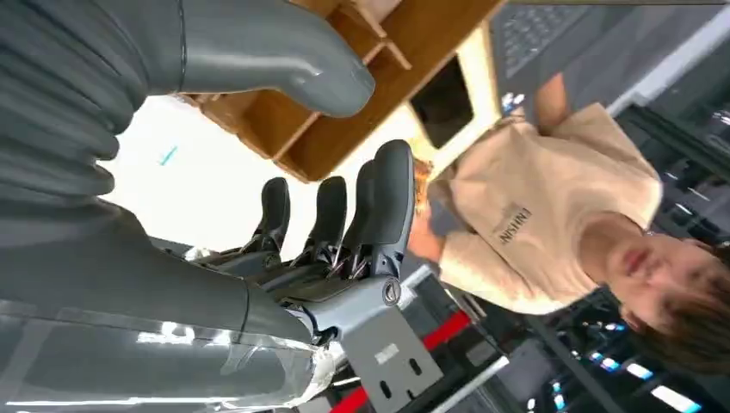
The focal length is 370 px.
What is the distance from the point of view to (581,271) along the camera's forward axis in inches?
29.25

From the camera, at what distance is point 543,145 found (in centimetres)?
83.8

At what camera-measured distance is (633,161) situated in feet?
2.536

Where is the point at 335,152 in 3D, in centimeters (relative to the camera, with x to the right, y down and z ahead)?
(-2.1, -3.8, 25.1)

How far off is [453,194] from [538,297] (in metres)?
0.297

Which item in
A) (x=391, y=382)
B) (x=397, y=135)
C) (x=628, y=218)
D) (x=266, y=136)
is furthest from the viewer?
(x=391, y=382)

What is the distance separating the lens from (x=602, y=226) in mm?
719

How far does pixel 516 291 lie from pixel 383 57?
2.246ft

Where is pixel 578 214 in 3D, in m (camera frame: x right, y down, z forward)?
(0.436, 0.011, 0.762)

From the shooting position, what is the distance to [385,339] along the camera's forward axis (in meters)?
1.081

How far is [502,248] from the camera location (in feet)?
2.721

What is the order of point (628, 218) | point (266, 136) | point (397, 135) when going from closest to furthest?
1. point (266, 136)
2. point (397, 135)
3. point (628, 218)

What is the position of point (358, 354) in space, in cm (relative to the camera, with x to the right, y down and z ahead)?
(-2.2, 42.5, 108.3)

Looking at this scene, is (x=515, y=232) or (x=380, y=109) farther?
(x=515, y=232)

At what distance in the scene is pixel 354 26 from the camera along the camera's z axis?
0.772ft

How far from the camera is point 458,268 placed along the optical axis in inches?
31.84

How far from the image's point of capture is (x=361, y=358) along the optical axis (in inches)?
42.44

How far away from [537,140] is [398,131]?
510 millimetres

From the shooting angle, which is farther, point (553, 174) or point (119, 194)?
point (553, 174)

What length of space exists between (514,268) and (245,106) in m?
0.720

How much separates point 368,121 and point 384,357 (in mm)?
946

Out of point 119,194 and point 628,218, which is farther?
point 628,218

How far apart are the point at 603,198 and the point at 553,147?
15.4 centimetres
